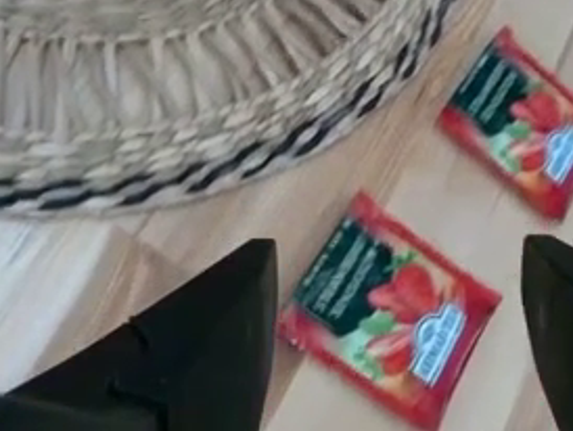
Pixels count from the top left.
1. how wide the red sachet @ (x=387, y=312) is? Measure in m.
0.073 m
2. Work out how far the red sachet @ (x=387, y=312) is from the camera's viewpoint. Measure in m.
0.262 m
